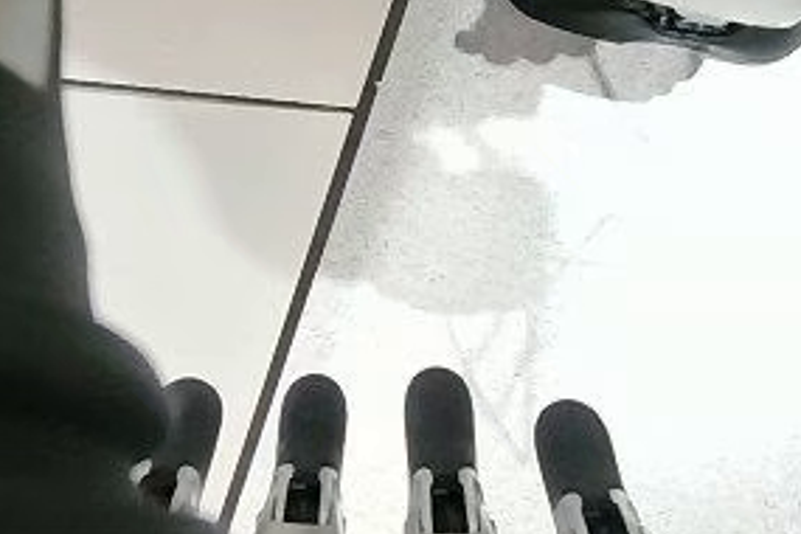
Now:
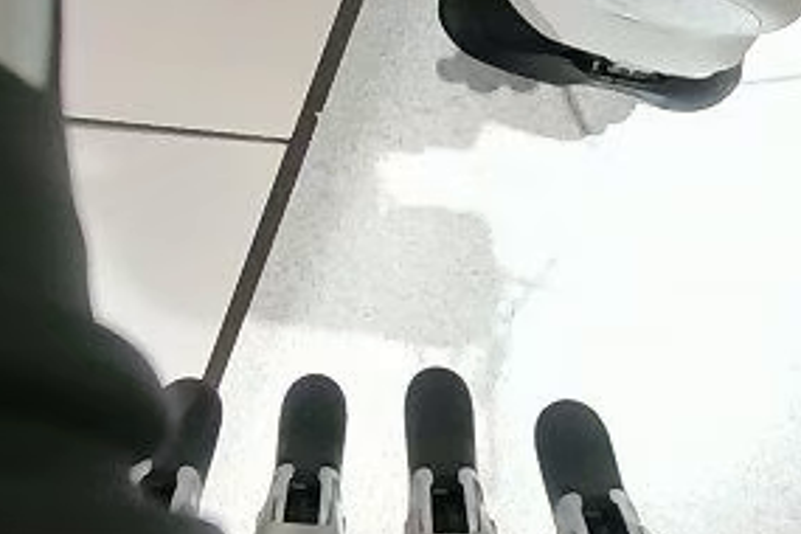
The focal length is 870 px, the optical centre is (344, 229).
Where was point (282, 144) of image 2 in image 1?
[348, 113]
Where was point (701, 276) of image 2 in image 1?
[773, 231]
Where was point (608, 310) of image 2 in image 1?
[677, 269]
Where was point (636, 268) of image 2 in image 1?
[706, 225]
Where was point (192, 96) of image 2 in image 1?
[268, 66]
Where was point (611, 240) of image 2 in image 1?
[679, 198]
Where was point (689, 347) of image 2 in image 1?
[762, 302]
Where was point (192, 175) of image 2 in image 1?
[267, 145]
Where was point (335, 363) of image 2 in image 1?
[401, 330]
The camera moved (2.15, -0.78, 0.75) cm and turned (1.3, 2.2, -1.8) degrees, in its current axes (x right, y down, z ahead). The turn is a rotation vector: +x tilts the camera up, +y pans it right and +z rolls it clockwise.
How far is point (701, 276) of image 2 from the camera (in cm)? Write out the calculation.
Match in image 1: (773, 231)
Lens distortion: too large to triangulate
Estimated depth ≈ 56.6 cm
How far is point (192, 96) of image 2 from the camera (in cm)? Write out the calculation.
Match in image 1: (268, 66)
Lens distortion: small
Without the rotation = (268, 66) rotated by (-1.3, -2.2, 1.8) degrees = (239, 83)
Shift in x = 239 - 192 = 47 px
Pixels from centre = 239 - 344 = -105 px
Depth = (focal length × move right - pixels from centre × move ahead) / shift = (870 × 2.15 - (-105) × 0.75) / 47 = (1870.5 - (-78.75)) / 47 = 1949.25 / 47 = 41.5 cm
